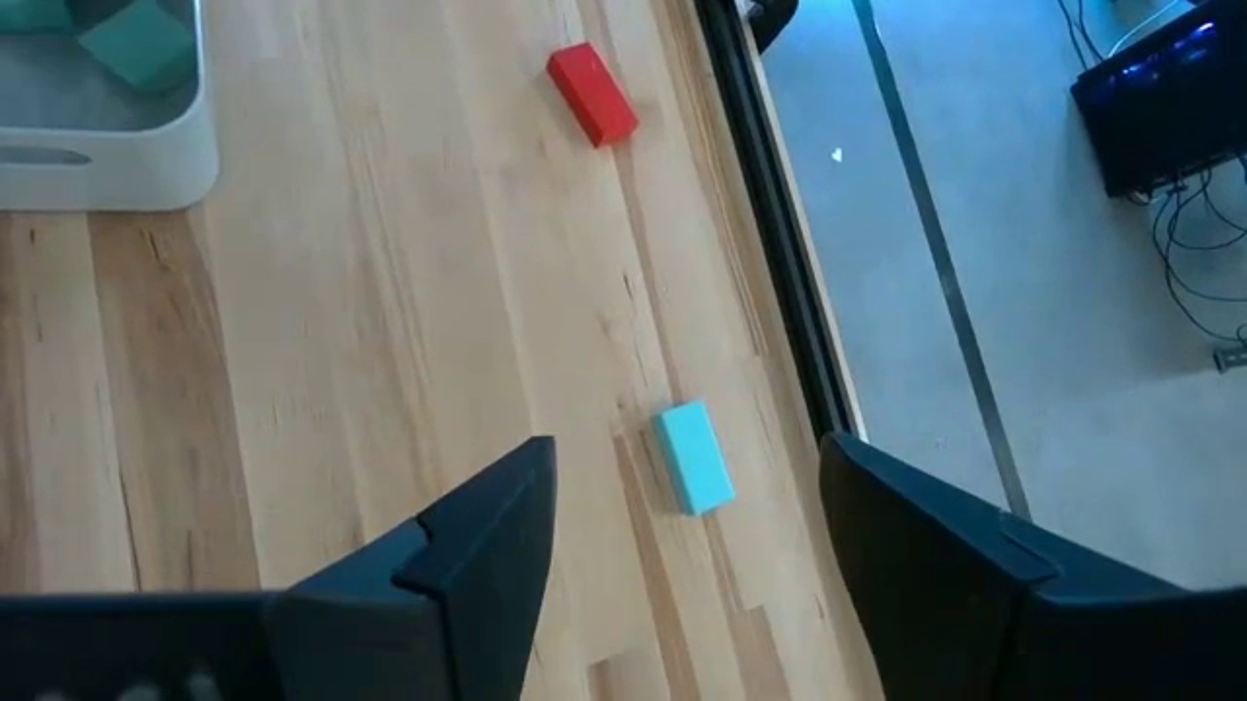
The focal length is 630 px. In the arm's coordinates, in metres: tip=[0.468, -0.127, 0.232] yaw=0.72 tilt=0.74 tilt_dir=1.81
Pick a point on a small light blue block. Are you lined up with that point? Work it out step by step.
Small light blue block: at (694, 458)
Spot straight below the gripper: (472, 507)
Error right in the image ≈ 0.121 m
Error up in the image ≈ 0.030 m
Image right, in the arm's axes = (cos(yaw), sin(yaw)) = (cos(0.72), sin(0.72)) = (0.752, 0.659)
Image up, in the arm's axes = (-sin(yaw), cos(yaw)) = (-0.659, 0.752)
Move = error right × image right + error up × image up = 0.121 × (0.752, 0.659) + 0.030 × (-0.659, 0.752) = (0.071, 0.102) m
Target = tip + move = (0.468, -0.127) + (0.071, 0.102) = (0.539, -0.025) m
Length of the move = √(0.071² + 0.102²) = 0.124 m
Lined up (within 0.02 m)? 0.124 ≥ 0.02, so no
